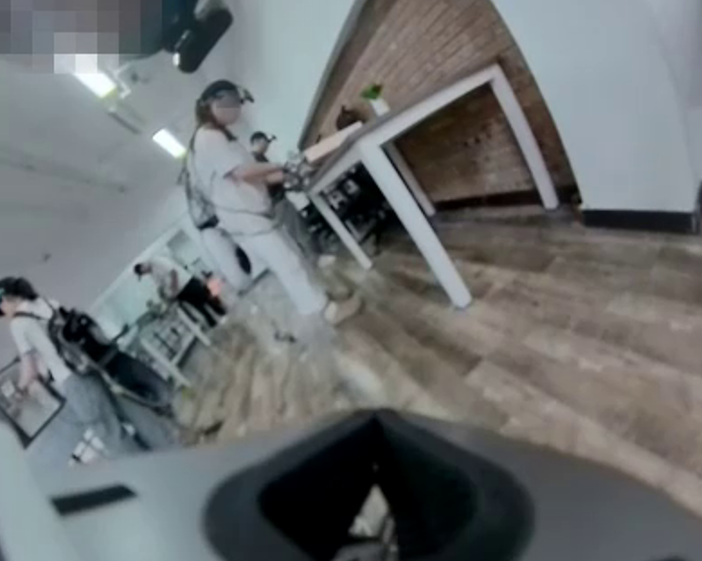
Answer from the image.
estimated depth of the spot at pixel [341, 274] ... 244.1 centimetres
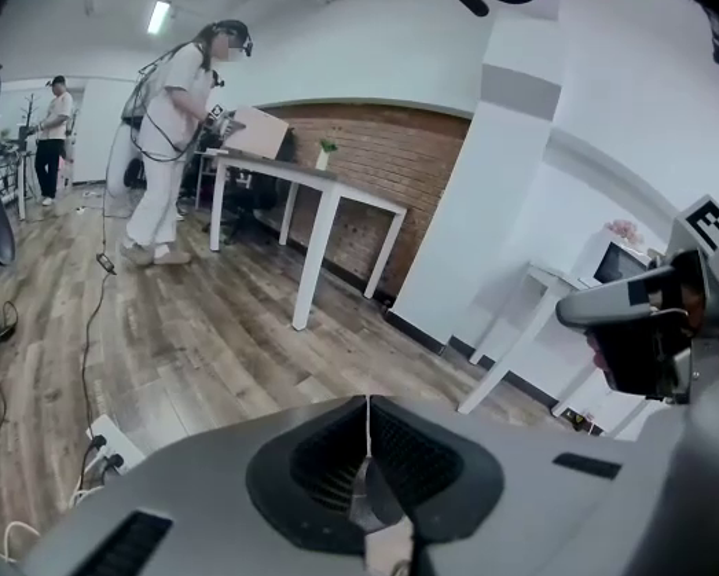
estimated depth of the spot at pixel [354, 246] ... 167.2 centimetres
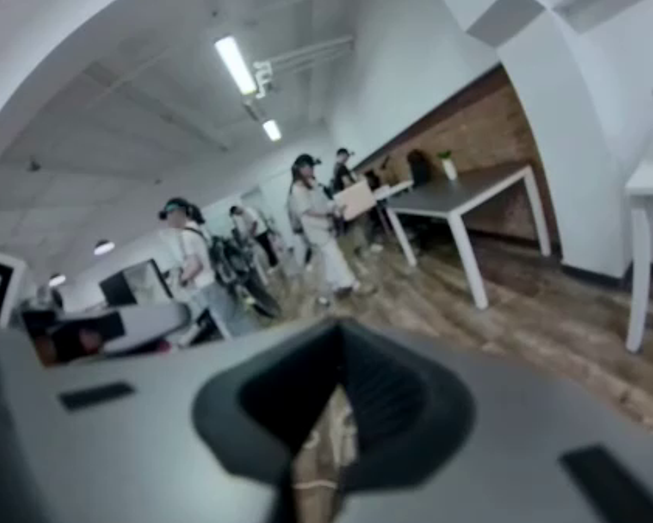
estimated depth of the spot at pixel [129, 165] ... 412.9 centimetres
